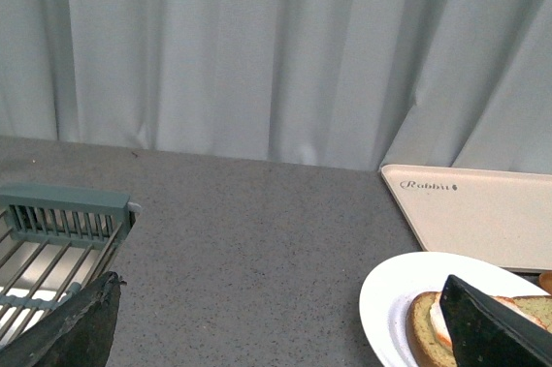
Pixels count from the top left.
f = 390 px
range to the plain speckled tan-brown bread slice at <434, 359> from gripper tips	31.8 centimetres.
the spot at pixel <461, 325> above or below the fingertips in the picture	Below.
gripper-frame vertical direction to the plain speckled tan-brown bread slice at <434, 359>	Down.
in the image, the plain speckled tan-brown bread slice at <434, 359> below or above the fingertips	Below.
